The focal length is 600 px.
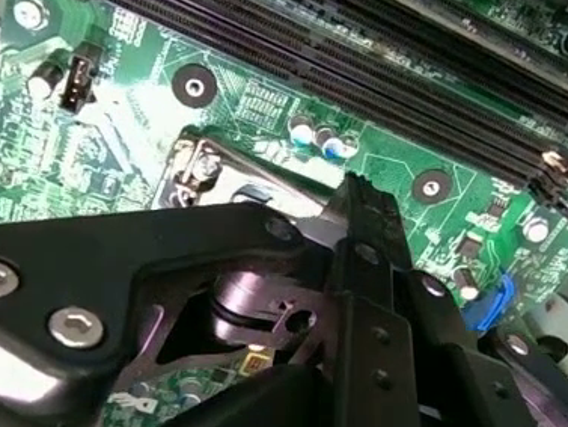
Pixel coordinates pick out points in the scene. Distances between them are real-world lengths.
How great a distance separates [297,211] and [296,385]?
98 millimetres

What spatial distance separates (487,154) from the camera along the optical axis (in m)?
0.170

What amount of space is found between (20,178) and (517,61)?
0.139 meters

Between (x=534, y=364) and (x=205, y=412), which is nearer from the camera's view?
(x=205, y=412)

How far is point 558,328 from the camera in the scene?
6.46 inches

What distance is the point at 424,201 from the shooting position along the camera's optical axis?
0.183 metres

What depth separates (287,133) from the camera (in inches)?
6.77

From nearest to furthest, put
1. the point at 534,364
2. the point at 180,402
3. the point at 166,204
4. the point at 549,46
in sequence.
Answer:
the point at 534,364, the point at 549,46, the point at 166,204, the point at 180,402

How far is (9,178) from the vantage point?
7.02 inches

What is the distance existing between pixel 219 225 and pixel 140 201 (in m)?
0.081

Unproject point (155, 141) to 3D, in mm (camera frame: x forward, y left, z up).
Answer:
(173, 36, 20)

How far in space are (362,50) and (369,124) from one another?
0.022 m

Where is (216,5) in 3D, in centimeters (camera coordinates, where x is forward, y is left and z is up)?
(15.1, 1.6, 5.1)

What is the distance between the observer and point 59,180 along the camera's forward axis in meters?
0.179

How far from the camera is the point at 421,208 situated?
18.4 centimetres

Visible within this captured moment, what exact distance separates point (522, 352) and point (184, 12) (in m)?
0.111

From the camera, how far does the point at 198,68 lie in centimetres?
16.3

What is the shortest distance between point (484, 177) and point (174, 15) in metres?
0.099

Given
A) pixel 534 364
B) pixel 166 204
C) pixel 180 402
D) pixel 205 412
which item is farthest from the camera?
pixel 180 402

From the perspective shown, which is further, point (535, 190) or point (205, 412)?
point (535, 190)

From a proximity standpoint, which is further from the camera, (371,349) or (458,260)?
(458,260)

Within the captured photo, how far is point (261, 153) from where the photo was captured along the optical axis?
0.175 m

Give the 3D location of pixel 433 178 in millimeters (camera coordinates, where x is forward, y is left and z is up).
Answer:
(179, -45, 10)
